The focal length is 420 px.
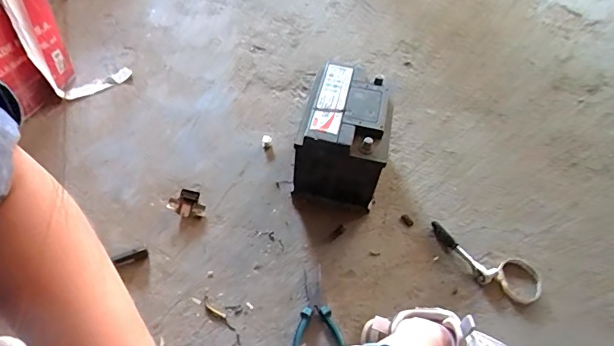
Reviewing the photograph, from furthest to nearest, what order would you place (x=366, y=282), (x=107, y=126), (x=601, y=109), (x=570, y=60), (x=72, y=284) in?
(x=570, y=60) → (x=601, y=109) → (x=107, y=126) → (x=366, y=282) → (x=72, y=284)

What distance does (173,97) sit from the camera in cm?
103.8

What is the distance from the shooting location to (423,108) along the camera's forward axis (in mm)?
1053

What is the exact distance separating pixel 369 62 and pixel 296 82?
0.216 metres

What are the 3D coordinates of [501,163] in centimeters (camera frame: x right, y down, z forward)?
(44.5, -2.1, 95.3)

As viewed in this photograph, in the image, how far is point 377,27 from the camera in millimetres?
1309

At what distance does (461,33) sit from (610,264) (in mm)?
729

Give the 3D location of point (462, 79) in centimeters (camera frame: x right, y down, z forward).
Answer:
(42.4, -25.4, 113.6)

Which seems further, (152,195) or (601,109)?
(601,109)

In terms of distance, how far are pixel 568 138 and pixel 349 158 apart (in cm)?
61.1

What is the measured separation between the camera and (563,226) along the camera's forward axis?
85.8 centimetres

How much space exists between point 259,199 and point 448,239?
387mm

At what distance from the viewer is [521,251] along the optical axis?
2.667ft

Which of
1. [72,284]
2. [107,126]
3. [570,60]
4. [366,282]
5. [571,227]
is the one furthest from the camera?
[570,60]

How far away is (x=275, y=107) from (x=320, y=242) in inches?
15.32

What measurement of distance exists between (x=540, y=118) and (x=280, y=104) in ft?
2.142

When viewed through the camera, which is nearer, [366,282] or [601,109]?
[366,282]

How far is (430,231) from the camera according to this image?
0.830 meters

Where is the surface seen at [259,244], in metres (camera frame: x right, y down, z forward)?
(-0.092, 0.138, 0.804)

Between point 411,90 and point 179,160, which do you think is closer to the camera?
point 179,160

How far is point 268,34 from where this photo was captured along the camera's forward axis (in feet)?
3.999

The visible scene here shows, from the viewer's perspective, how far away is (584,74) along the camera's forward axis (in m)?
1.137

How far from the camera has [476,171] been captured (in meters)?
0.943
